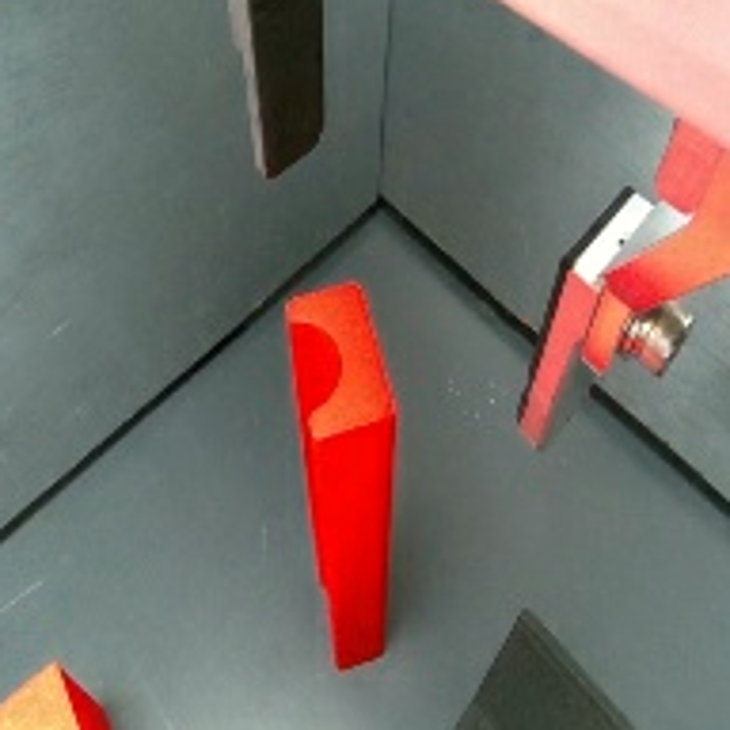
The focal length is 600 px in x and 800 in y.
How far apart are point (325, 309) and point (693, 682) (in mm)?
224

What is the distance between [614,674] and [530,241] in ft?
0.60

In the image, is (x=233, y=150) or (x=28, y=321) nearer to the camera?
(x=28, y=321)

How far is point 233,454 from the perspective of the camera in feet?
1.08

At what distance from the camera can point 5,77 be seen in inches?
11.67

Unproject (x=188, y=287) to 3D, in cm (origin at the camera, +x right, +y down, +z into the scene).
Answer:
(-10.2, -3.4, 34.5)

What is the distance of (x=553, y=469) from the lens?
32.2 cm

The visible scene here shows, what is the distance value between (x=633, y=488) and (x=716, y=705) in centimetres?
8.5

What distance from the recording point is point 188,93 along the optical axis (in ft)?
1.12

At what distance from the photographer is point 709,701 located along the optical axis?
0.27 m

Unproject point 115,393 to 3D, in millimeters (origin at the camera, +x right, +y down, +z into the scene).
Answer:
(-137, 12, 326)

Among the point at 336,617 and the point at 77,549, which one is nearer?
the point at 336,617

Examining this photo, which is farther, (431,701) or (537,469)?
(537,469)

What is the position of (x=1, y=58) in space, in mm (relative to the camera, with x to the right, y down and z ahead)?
(-180, -114, 295)

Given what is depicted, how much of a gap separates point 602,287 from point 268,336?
281 mm

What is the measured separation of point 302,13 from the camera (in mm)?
129

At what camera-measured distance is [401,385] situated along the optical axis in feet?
1.15

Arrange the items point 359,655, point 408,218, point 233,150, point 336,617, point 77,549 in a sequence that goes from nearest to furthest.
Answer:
point 336,617
point 359,655
point 77,549
point 233,150
point 408,218

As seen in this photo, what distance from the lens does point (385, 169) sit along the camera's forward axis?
41.1 cm

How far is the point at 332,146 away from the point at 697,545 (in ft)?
0.90

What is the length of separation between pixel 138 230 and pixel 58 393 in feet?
0.26

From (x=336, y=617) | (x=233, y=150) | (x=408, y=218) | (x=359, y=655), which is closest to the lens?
(x=336, y=617)

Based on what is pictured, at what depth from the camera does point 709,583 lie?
0.29 m
